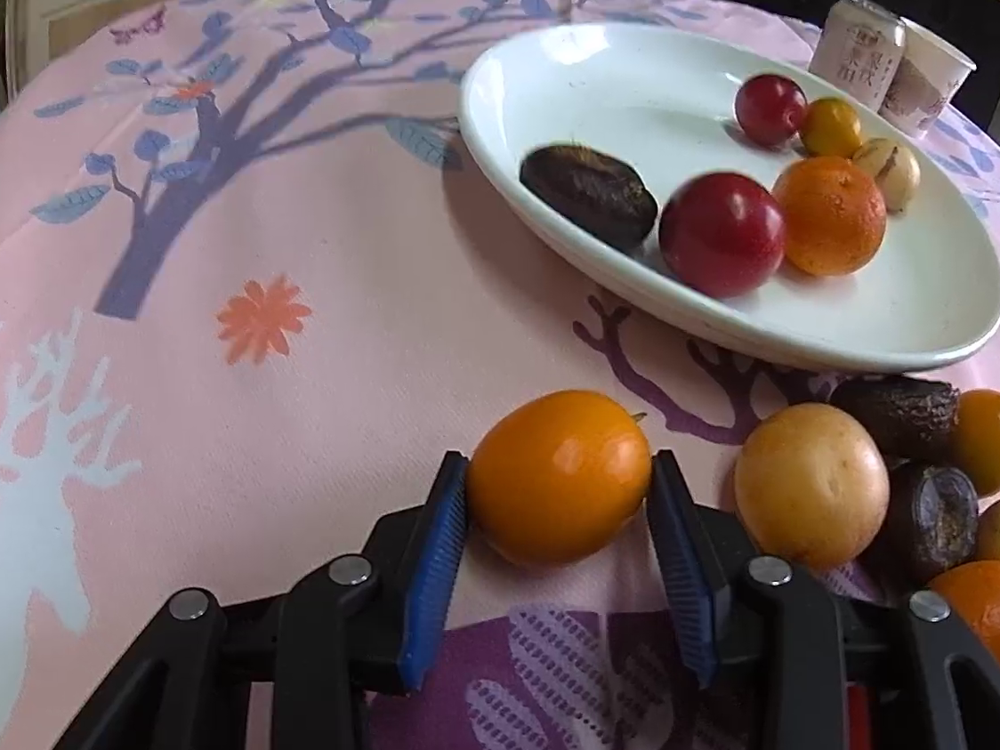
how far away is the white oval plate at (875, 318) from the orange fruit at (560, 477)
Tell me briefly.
The distance is about 6.1 in.

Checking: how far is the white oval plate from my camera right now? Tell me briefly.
Roughly 7.5 in from the viewpoint.

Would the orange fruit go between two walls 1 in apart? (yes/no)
No

